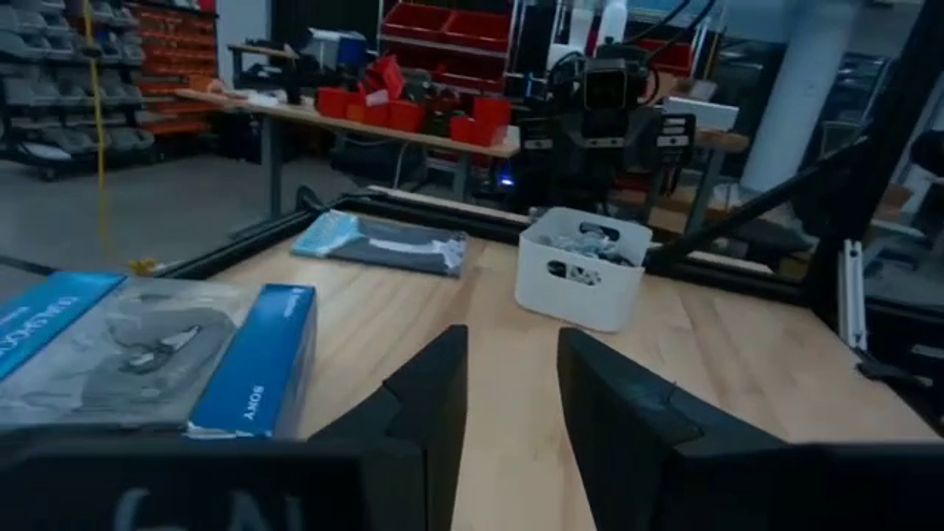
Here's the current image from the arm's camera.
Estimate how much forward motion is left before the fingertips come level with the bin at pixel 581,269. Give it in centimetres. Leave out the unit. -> 37.7
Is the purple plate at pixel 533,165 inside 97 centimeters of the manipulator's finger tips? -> not visible
